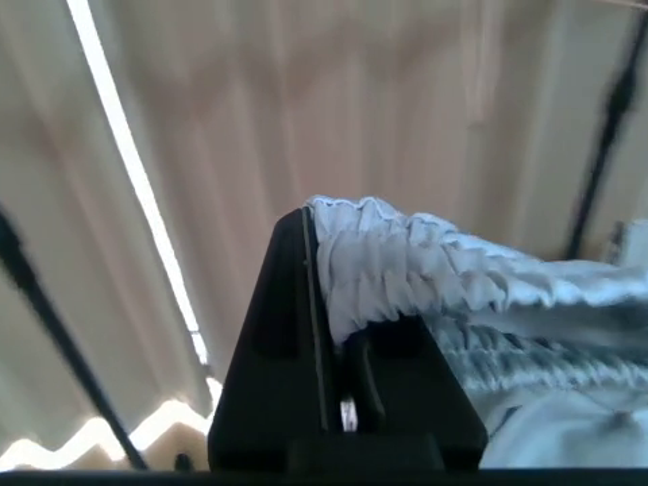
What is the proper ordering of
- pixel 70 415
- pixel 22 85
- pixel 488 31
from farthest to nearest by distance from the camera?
pixel 70 415 > pixel 488 31 > pixel 22 85

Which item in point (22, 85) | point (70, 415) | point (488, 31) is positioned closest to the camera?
point (22, 85)

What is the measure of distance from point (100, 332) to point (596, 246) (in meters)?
1.21

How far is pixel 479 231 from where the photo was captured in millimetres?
1030

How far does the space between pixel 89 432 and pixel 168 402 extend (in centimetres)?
19.6

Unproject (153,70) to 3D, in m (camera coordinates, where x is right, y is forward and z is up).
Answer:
(-0.257, 0.631, 0.259)

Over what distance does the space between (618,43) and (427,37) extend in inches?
15.87

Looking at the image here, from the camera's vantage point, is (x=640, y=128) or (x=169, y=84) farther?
(x=640, y=128)

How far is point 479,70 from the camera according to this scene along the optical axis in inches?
31.38

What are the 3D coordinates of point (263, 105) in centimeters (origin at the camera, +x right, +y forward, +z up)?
(-10.2, 71.5, 22.8)

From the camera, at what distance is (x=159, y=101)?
65.8 centimetres

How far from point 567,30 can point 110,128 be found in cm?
80.6

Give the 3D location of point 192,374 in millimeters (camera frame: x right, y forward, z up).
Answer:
(-308, 991, -305)

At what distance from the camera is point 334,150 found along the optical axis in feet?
2.62

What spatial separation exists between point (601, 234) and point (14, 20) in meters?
1.30

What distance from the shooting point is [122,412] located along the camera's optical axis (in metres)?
0.99

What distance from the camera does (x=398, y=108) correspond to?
79.6 centimetres

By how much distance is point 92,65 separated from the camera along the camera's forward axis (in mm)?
598

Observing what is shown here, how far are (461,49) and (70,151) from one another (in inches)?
26.31

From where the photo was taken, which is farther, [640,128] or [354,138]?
[640,128]

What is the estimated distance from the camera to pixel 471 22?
2.441ft

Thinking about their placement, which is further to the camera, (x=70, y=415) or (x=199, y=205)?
(x=70, y=415)

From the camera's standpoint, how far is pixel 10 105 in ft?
1.93
